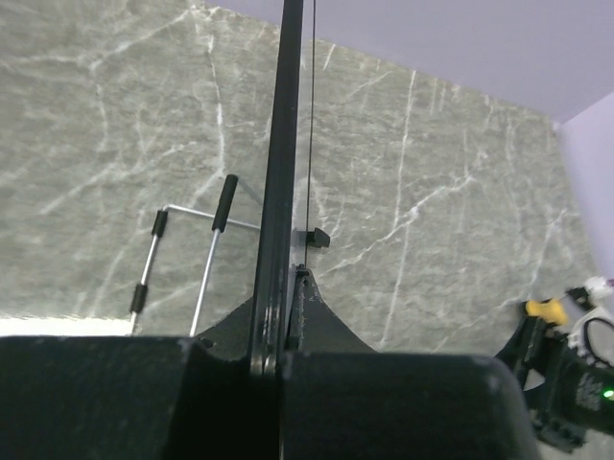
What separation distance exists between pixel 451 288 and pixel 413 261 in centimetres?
6.5

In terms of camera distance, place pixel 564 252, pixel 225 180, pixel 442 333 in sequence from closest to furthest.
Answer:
1. pixel 225 180
2. pixel 442 333
3. pixel 564 252

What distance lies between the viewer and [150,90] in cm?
42.8

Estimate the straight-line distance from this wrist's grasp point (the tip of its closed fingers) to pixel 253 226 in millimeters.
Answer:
273

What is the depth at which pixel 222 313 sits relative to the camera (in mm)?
371

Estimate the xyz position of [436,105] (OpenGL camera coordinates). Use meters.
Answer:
(0.215, 0.209, -0.615)

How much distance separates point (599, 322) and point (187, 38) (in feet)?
1.86

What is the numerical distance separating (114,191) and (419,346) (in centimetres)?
37.7

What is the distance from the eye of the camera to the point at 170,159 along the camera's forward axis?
0.41 meters

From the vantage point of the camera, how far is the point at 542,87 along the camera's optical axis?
67.5cm

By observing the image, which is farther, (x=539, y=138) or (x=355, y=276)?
(x=539, y=138)

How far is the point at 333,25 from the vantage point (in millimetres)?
552

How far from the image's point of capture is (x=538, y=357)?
359 mm

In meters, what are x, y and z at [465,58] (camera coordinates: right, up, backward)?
(0.264, 0.287, -0.614)

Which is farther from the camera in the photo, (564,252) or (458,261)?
(564,252)

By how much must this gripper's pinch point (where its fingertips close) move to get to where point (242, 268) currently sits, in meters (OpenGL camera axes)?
(-0.061, -0.020, -0.245)

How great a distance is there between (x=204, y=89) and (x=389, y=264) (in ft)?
1.03

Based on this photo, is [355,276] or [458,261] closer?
[355,276]

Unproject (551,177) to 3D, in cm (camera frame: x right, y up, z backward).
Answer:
(44.1, 9.8, -66.8)

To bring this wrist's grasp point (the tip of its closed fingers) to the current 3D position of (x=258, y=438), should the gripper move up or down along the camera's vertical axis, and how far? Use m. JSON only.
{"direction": "down", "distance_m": 0.021}

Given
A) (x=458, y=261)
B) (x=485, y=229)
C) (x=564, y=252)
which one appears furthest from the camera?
(x=564, y=252)

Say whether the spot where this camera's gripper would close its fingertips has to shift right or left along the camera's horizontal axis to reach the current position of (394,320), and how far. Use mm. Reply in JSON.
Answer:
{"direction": "right", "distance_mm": 111}

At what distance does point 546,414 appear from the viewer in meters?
0.33

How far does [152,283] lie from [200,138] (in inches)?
6.89

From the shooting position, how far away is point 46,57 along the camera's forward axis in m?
0.40

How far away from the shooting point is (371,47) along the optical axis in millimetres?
589
